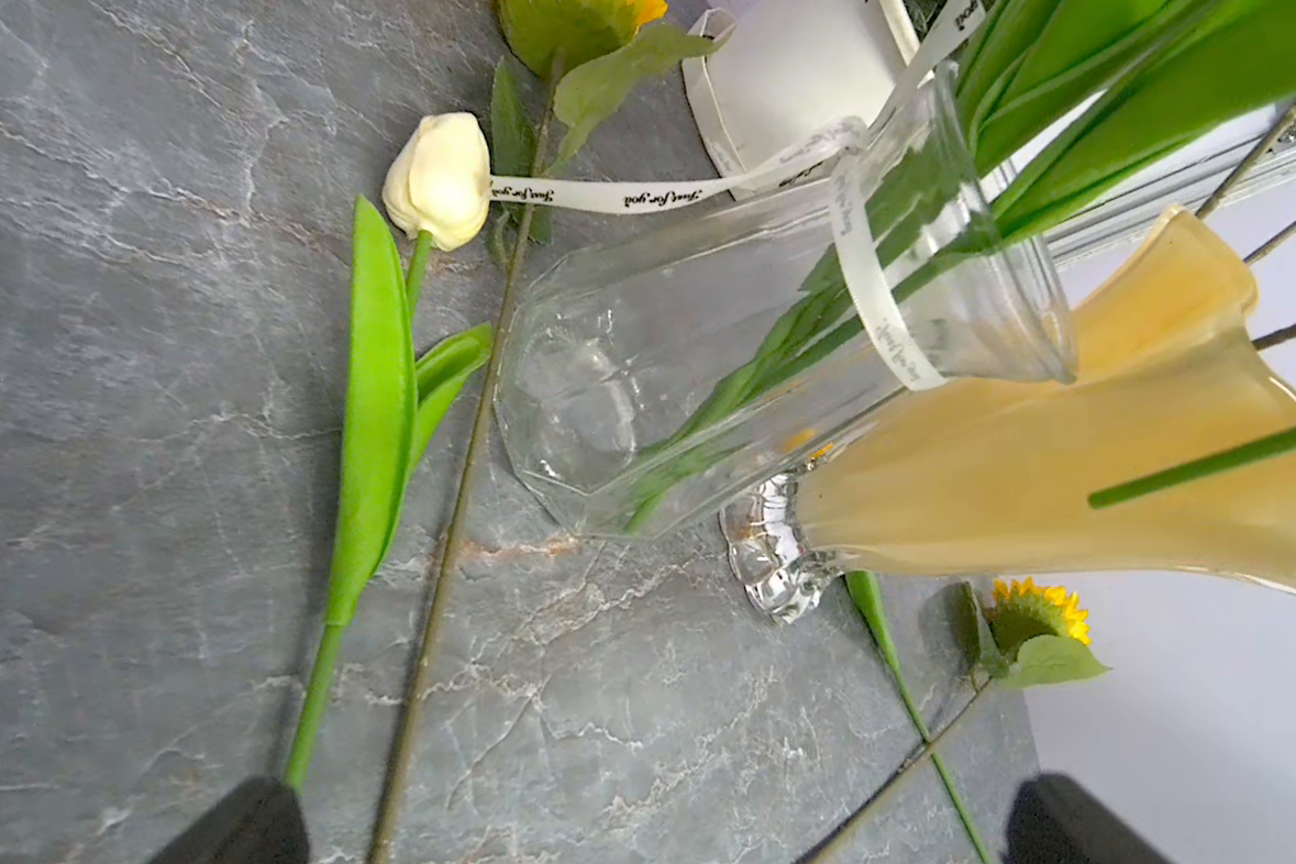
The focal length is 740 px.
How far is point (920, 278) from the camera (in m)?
0.193
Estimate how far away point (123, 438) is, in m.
0.182
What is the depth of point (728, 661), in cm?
34.8
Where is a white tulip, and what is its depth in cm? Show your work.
Location: (439, 181)
Opposite edges: (420, 233), (470, 114)
Apparent span = √((470 − 420)² + (233 − 114)²) = 129 px
Actual span ≈ 4.5 cm
Distance from the camera = focal length × actual span / apparent span = 740 × 4.5 / 129 = 25.8 cm
